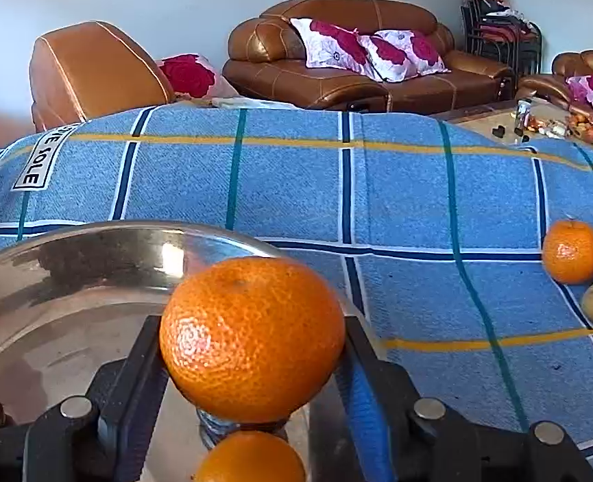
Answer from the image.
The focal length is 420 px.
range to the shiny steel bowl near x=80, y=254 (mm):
219
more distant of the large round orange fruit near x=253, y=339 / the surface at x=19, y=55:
surface at x=19, y=55
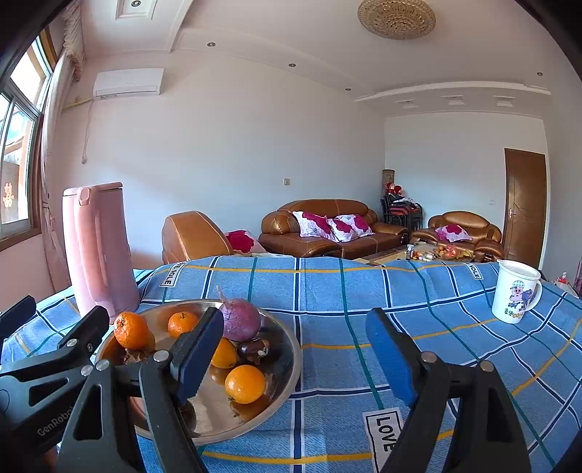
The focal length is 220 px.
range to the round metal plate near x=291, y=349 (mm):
218
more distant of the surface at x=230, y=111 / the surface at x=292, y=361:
surface at x=230, y=111
